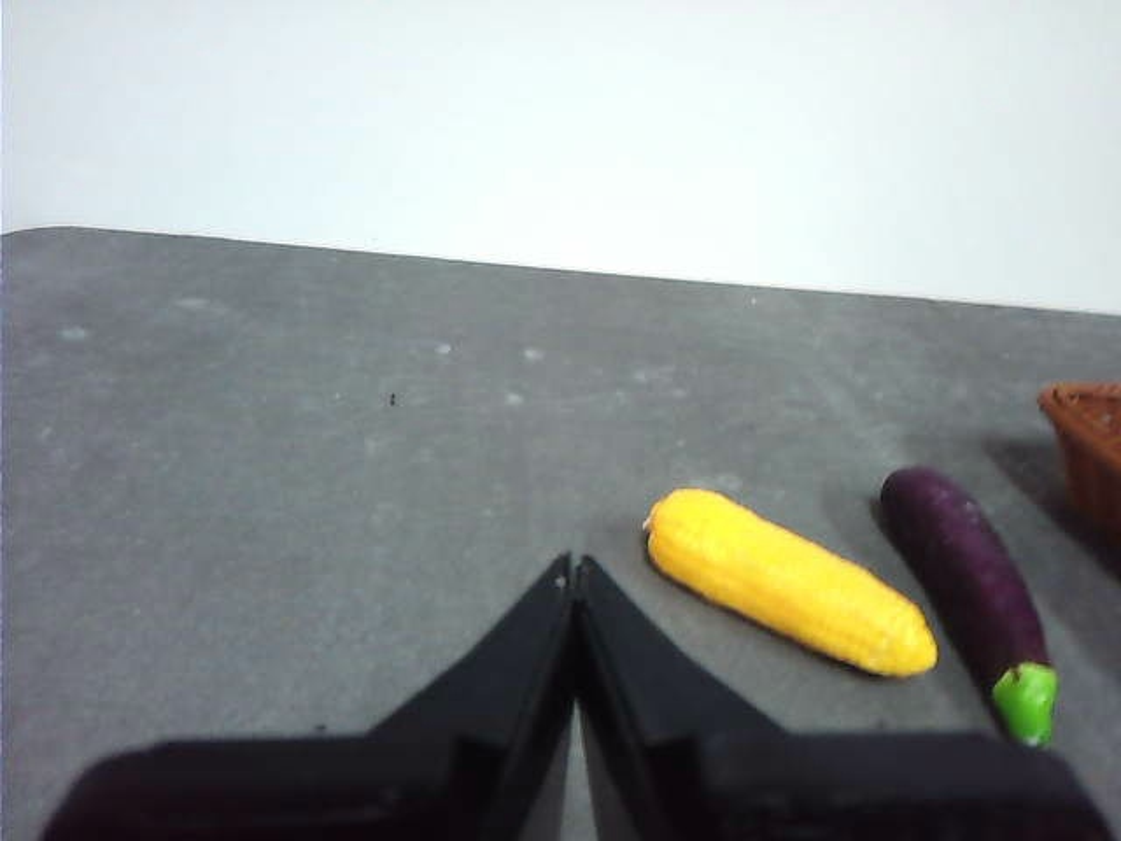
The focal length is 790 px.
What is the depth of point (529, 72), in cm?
65.1
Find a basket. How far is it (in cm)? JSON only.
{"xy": [1083, 410], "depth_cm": 48.0}
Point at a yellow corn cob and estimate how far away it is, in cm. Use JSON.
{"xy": [738, 559], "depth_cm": 35.1}
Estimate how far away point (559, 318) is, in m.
0.64
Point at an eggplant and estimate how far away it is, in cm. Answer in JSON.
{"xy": [955, 552], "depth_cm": 37.7}
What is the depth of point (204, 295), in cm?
58.6
